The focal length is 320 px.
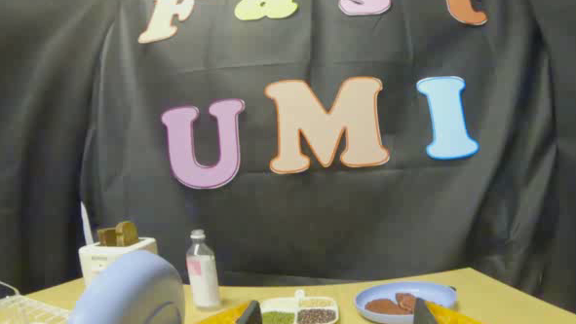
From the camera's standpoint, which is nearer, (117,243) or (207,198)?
(117,243)

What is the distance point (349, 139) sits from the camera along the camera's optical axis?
3.129 ft

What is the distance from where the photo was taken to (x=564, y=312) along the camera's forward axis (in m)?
0.35

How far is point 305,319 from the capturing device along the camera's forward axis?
1.758 feet

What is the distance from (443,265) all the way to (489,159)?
0.42 metres

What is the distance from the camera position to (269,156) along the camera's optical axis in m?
0.97

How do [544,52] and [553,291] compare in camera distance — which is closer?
[553,291]

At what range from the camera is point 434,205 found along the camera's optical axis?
90.9 cm

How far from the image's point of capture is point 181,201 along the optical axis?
0.97 meters

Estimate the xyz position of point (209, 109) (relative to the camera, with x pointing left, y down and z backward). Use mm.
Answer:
(258, -194, -997)

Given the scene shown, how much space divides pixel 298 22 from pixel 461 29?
58.8 cm

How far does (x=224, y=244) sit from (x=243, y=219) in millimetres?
114

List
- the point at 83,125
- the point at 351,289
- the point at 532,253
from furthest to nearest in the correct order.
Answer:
1. the point at 83,125
2. the point at 532,253
3. the point at 351,289

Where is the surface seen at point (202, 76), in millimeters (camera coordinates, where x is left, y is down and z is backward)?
(294, -326, -1008)

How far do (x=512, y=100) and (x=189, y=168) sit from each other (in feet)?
3.62

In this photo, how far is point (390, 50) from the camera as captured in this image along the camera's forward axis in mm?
960

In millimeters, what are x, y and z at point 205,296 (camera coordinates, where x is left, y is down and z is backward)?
(191, 324, -618)

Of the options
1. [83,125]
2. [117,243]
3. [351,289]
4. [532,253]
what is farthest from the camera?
[83,125]

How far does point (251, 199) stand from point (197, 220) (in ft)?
0.64

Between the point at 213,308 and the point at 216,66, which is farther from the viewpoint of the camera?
the point at 216,66

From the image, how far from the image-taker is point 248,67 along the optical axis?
1.00m

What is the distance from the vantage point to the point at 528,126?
885 mm

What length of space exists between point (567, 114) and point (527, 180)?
12.70 inches
